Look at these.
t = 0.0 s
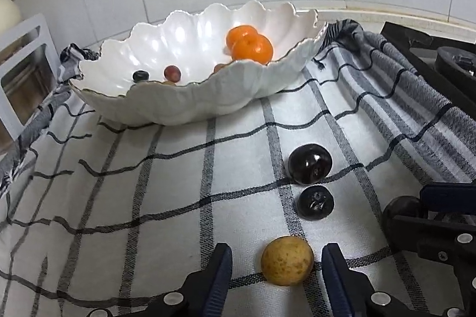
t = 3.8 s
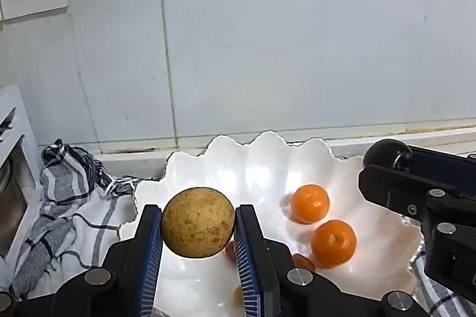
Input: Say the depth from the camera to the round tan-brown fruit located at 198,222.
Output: around 11 centimetres
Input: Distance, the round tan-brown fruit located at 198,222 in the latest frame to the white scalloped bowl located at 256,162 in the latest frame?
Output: around 31 centimetres
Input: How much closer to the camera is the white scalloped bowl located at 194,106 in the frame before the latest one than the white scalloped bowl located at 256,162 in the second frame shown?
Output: 22 centimetres
